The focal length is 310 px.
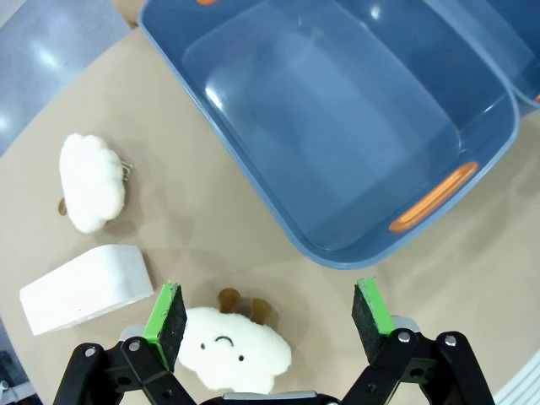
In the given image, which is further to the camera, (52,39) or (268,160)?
(52,39)

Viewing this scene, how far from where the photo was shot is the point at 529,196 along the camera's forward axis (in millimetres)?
247

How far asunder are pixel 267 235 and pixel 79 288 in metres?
0.173

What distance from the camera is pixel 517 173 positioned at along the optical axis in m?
0.252

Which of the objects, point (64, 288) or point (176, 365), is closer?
point (64, 288)

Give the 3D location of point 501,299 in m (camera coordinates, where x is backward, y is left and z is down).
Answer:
(-0.237, -0.236, 0.094)

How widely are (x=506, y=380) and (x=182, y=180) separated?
0.414 metres

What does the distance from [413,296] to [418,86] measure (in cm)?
21.1

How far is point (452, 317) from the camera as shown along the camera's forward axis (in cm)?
24.3

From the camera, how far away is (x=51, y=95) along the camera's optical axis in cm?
138.6

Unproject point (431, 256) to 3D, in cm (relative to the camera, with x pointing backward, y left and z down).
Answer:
(-25.4, -15.0, 4.6)

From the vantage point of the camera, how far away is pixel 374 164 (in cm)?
27.0

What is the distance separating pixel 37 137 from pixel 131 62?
17.0 cm

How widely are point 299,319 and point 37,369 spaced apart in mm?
360

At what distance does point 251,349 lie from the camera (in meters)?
0.219

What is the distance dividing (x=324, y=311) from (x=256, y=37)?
0.950 feet

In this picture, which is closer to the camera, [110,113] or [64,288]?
[64,288]

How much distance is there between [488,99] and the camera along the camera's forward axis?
0.196 m

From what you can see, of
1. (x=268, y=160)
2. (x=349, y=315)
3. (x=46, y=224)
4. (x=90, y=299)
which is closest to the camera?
(x=90, y=299)

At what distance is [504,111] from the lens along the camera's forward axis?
179 mm

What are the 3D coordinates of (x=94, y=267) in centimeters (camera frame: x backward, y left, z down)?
(-21.7, 14.3, 4.9)

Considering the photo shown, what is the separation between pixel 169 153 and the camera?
29.7 cm

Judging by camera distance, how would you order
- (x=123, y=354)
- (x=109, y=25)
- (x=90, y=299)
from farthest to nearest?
(x=109, y=25), (x=90, y=299), (x=123, y=354)
